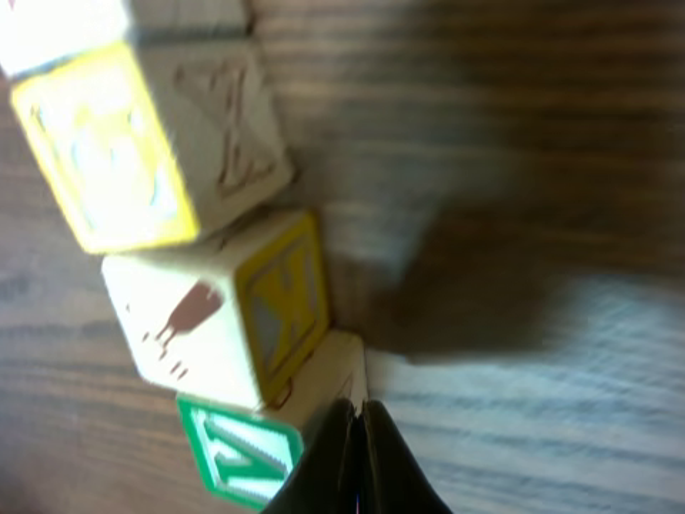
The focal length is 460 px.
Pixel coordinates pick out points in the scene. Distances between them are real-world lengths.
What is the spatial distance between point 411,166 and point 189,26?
0.141 ft

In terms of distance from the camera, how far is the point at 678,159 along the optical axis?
0.067m

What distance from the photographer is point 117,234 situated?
80 millimetres

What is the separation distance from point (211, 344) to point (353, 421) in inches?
1.15

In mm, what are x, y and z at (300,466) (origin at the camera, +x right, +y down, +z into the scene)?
(-6, 30, 66)

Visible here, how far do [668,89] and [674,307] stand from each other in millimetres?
36

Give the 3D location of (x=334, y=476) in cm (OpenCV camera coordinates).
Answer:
(-0.1, 3.0, 6.3)

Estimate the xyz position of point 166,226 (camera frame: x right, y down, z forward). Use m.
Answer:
(-0.028, -0.005, 0.075)

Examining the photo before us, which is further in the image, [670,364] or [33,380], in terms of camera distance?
[33,380]

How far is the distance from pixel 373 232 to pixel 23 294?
0.138 m

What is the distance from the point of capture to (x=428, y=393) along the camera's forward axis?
0.107 m

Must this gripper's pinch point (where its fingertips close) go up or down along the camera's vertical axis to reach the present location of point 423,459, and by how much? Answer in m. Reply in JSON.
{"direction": "down", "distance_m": 0.017}

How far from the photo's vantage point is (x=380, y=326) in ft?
0.343

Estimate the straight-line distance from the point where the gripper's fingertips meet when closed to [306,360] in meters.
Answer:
0.017

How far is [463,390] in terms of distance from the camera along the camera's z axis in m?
0.103

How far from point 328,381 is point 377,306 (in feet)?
0.063

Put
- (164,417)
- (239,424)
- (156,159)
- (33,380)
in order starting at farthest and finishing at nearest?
(33,380) → (164,417) → (239,424) → (156,159)

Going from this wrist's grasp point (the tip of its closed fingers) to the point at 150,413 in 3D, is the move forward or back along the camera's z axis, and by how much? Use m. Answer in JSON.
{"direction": "forward", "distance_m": 0.069}

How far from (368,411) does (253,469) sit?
3.1 cm

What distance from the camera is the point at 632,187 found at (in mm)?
72

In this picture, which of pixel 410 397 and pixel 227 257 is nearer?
pixel 227 257

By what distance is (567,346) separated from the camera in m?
0.088

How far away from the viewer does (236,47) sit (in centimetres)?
8.1

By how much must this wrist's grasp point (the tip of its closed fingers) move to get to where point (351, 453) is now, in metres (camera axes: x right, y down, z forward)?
(-0.001, -0.002, -0.019)

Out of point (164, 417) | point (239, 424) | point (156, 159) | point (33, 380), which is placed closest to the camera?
point (156, 159)

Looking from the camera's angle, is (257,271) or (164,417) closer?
(257,271)

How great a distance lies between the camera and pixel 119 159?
7.2 centimetres
